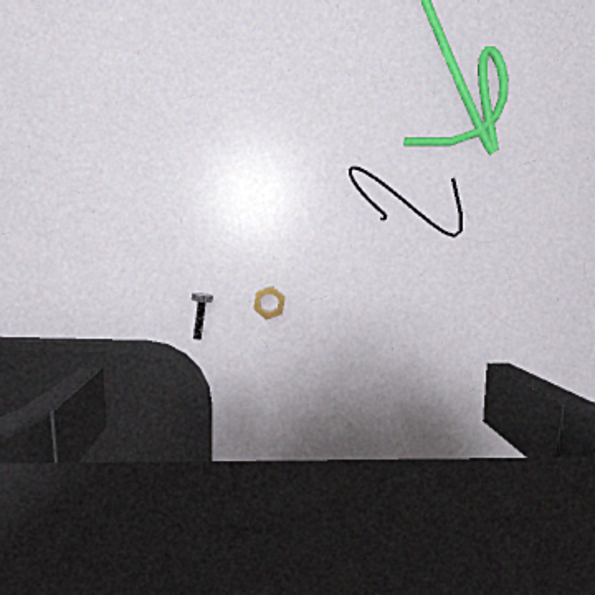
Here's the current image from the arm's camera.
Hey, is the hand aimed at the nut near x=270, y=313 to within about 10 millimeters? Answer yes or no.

no

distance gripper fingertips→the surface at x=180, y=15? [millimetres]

358 millimeters

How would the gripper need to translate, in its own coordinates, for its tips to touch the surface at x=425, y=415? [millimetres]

right: 143 millimeters, down: 118 millimeters, forward: 252 millimeters

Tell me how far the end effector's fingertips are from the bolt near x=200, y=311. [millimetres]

258 millimeters

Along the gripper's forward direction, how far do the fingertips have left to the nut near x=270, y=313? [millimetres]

246 millimeters

